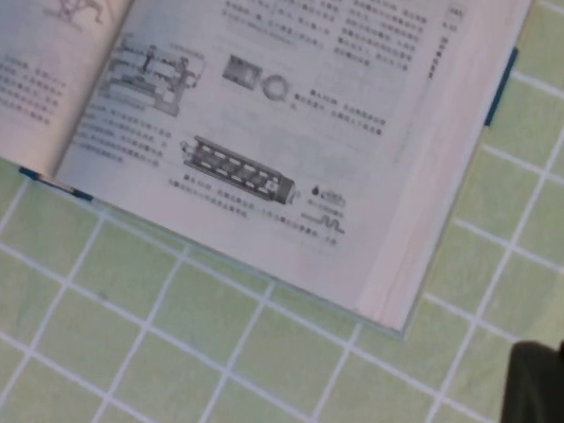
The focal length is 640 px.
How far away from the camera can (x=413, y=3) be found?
0.325 meters

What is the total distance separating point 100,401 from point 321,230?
5.75 inches

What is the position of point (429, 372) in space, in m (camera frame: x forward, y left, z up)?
(0.318, -0.074, -0.080)

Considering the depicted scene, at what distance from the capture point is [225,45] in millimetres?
338

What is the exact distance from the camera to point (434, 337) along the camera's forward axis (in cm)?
32.1

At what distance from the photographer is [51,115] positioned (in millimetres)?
325

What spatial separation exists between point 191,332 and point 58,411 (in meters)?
0.080

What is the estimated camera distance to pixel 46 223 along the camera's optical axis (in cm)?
36.0

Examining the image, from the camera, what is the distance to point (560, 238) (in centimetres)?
32.0

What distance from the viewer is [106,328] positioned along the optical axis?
1.131 ft

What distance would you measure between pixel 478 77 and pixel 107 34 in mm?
192

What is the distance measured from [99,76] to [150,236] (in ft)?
0.289

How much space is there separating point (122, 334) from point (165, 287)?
33 mm

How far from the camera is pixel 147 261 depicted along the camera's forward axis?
1.141 feet

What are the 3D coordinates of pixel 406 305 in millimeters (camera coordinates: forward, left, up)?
(323, -63, -48)

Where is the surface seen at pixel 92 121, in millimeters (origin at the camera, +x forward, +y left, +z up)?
(339, 98, 47)

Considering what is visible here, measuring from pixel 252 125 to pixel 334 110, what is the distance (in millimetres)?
43

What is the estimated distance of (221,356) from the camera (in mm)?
334
